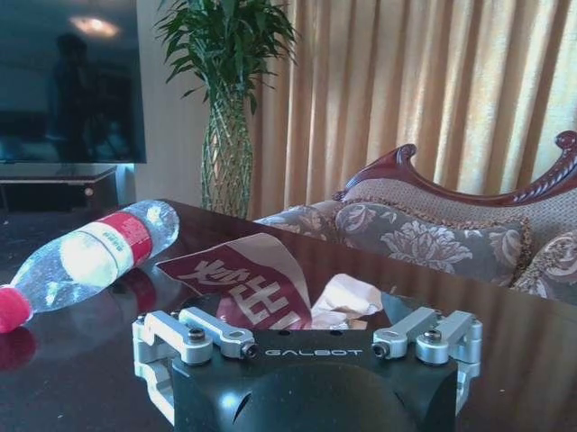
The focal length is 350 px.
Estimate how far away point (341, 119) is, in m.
2.334
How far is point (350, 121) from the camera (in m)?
2.294
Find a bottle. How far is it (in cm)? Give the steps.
Pixel: (73, 267)
Opposite edges: (69, 233), (97, 293)
Apparent span = sqrt((97 - 69)**2 + (293 - 233)**2) = 66 px
Actual span ~ 6.0 cm
Depth = focal length * actual span / apparent span = 350 * 6.0 / 66 = 31.8 cm
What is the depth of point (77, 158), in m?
2.141
